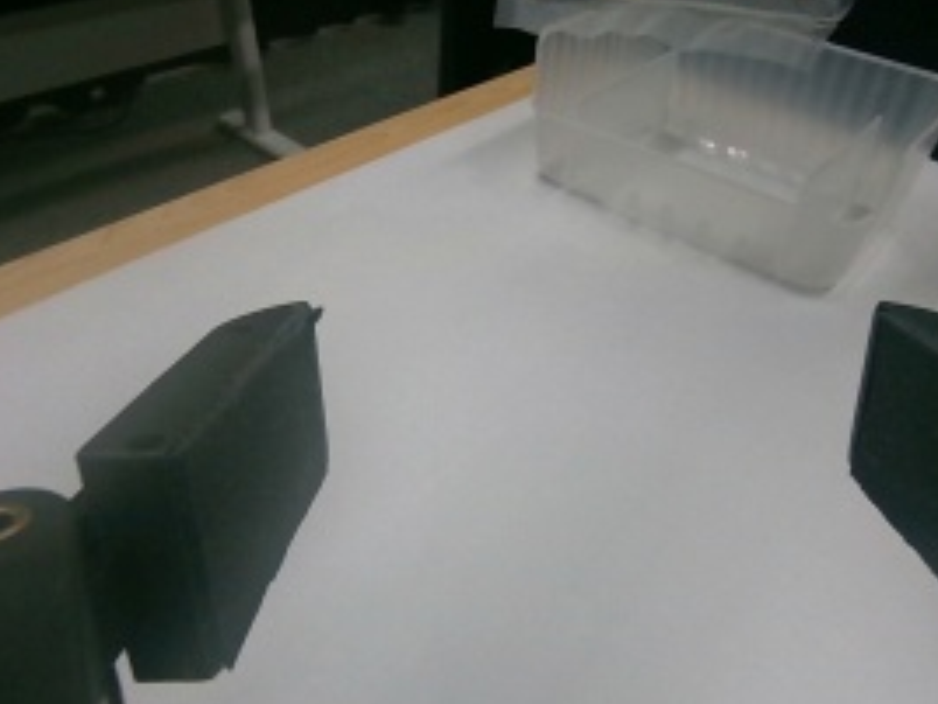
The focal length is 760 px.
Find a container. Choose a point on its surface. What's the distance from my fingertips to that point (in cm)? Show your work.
Where the fingertips would meet: at (576, 338), depth ≈ 10.8 cm
Container: at (736, 131), depth ≈ 54.6 cm
Ahead = object depth - fingertip depth = 54.6 - 10.8 = 43.8 cm
Right of the fingertips ≈ 13.5 cm
Down from the fingertips ≈ -16.8 cm
Distance = √(ahead² + right² + down²) = √(43.8² + 13.5² + (-16.8)²) = 48.8 cm
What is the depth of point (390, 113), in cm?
212.0
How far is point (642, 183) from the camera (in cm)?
46.2
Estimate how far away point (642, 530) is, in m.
0.31
